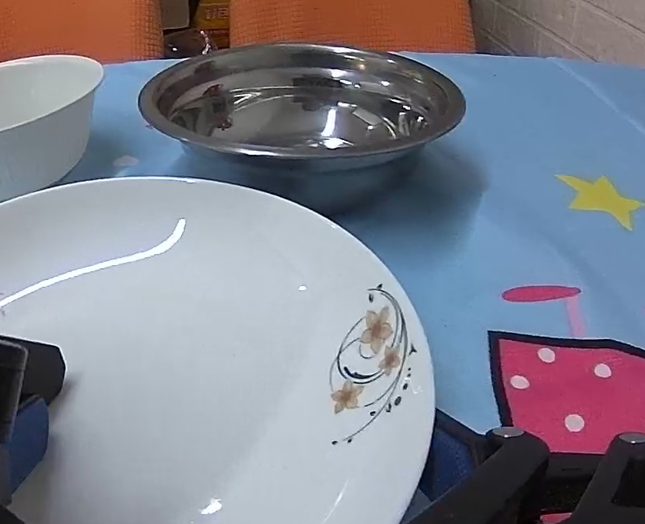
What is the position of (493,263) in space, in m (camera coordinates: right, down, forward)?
(0.067, 0.000, 0.221)

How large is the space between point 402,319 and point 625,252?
0.455ft

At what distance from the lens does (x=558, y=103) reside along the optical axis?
0.365 m

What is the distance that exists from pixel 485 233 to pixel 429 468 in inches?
5.72

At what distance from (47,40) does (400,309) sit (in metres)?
0.782

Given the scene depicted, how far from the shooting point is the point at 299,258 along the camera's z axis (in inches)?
7.23

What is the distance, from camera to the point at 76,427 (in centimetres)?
14.9

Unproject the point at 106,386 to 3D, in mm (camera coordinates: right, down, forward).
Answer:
(-63, 38, 162)

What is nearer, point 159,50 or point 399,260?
point 399,260

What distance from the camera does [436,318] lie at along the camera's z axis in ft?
0.639

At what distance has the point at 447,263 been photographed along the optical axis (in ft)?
0.722

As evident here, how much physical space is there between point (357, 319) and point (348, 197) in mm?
77

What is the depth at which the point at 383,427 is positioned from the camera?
0.445 feet

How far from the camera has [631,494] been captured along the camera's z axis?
0.265 ft

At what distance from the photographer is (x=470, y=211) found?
0.820 feet

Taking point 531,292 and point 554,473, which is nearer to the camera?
point 554,473

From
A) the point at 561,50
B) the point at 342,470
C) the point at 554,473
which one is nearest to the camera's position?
the point at 554,473

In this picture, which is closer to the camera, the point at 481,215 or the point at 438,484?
the point at 438,484

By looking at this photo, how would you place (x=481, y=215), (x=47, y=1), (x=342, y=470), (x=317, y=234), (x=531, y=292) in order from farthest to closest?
(x=47, y=1), (x=481, y=215), (x=531, y=292), (x=317, y=234), (x=342, y=470)

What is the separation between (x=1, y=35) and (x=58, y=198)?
71.8 centimetres

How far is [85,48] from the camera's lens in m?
0.735

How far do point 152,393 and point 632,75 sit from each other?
0.473 m

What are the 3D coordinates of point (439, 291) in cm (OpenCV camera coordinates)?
(4.2, 1.0, 20.7)
